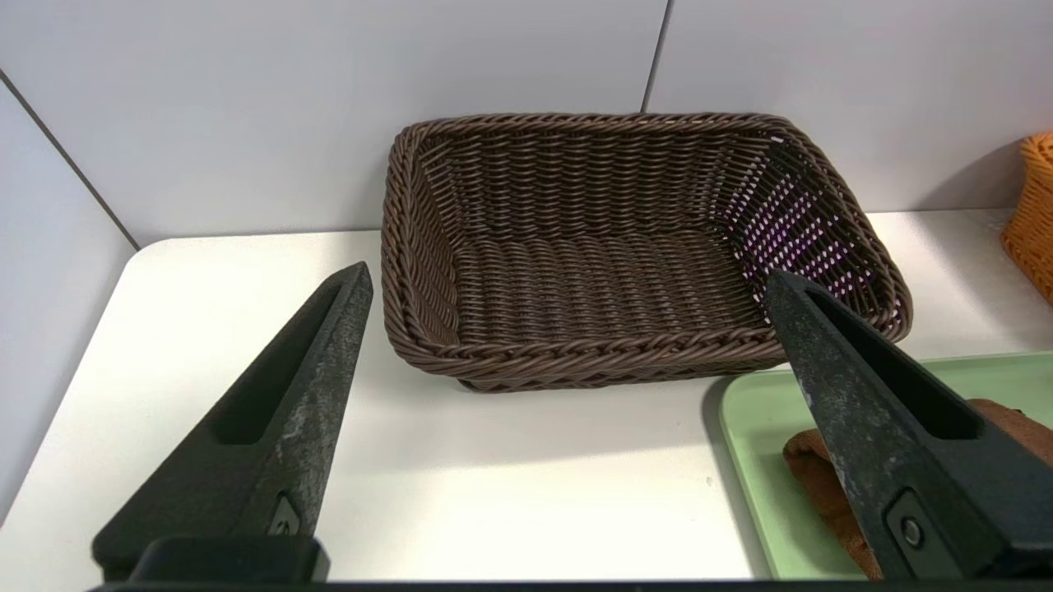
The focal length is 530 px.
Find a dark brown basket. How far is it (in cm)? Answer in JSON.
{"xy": [590, 231], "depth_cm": 43.4}
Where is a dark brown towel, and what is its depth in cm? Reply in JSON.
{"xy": [806, 455], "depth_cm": 31.2}
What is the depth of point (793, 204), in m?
0.378
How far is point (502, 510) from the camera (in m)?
0.311
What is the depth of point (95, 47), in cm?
30.8
